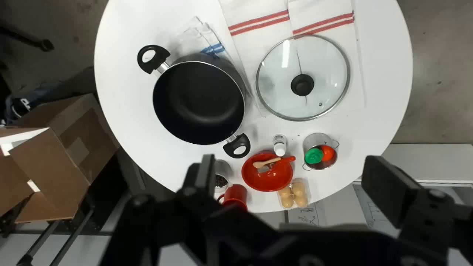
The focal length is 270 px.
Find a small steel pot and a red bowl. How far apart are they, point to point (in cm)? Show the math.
Small steel pot: at (317, 139), depth ≈ 81.5 cm
Red bowl: at (270, 181), depth ≈ 90.1 cm
Offset in the image plane ≈ 19.4 cm
Depth offset = 90.1 − 81.5 = 8.6 cm
Distance = √(offset in the image plane² + depth offset²) = √(19.4² + 8.6²) = 21.2 cm
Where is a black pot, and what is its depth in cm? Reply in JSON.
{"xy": [199, 92], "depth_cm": 79.6}
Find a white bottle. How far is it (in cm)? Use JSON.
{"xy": [279, 140], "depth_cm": 83.0}
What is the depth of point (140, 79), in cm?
78.5
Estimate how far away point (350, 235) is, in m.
0.09
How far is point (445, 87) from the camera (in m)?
1.44
